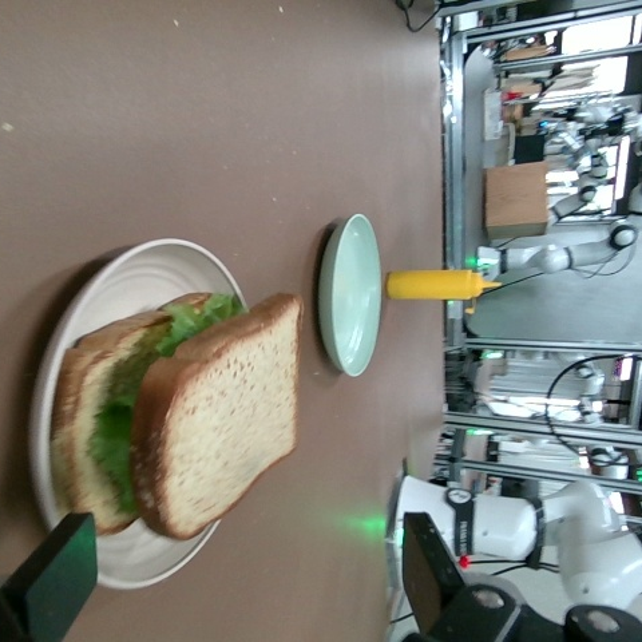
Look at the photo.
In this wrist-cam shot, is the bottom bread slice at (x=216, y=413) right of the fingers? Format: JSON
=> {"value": false}
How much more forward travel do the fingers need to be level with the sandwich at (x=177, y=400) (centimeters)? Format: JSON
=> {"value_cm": 7.5}
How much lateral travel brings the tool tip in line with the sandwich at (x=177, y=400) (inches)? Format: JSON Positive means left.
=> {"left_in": 1.5}
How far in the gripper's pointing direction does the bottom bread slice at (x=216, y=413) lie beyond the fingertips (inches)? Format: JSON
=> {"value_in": 4.3}
